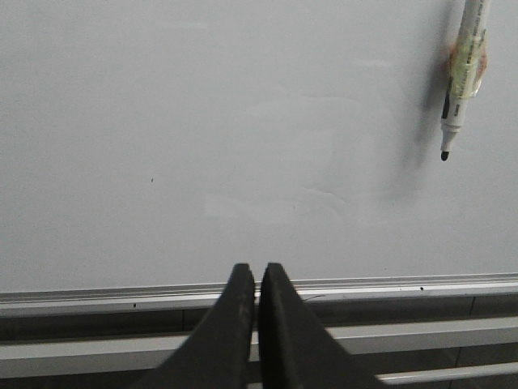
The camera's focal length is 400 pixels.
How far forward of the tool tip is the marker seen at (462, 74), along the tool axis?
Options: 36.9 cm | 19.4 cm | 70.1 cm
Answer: 19.4 cm
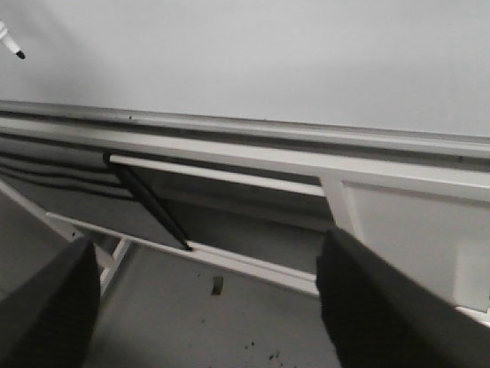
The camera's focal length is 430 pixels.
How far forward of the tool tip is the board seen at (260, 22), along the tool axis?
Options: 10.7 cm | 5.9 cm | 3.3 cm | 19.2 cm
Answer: 19.2 cm
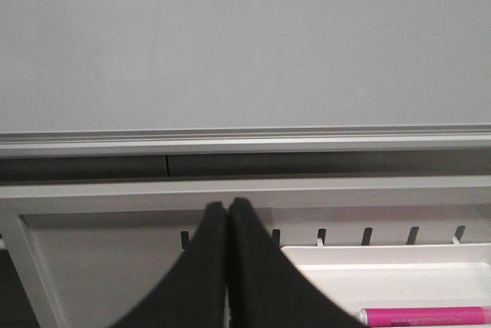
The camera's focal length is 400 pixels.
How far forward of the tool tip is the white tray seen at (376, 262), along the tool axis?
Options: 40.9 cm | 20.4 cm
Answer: 20.4 cm
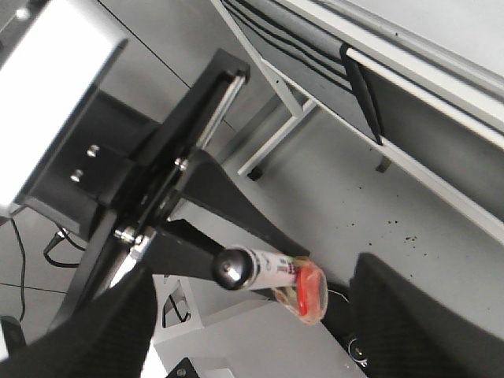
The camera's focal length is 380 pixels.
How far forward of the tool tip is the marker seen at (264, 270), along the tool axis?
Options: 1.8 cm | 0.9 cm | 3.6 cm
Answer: 3.6 cm
